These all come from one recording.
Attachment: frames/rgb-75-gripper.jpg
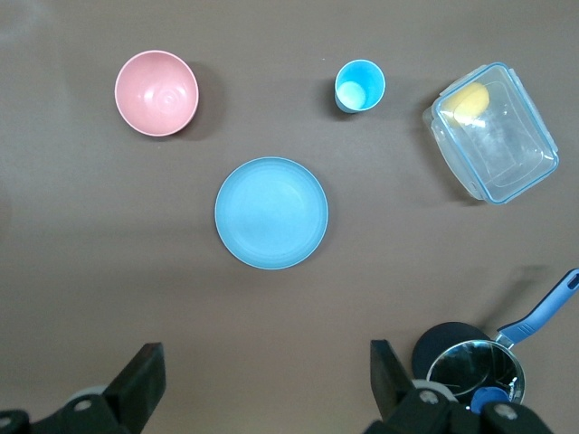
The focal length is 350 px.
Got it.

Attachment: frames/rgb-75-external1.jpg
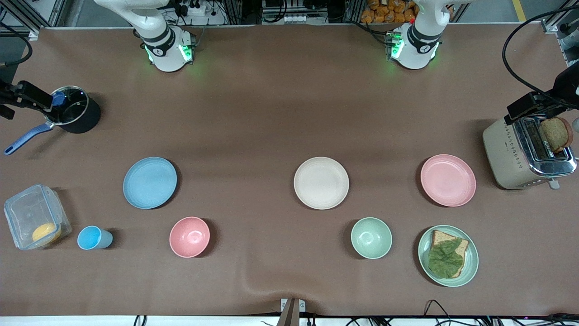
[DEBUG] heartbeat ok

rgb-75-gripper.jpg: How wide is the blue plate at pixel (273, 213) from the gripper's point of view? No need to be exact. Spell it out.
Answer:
twenty centimetres
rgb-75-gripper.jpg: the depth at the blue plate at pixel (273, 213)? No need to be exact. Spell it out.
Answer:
sixty-four centimetres
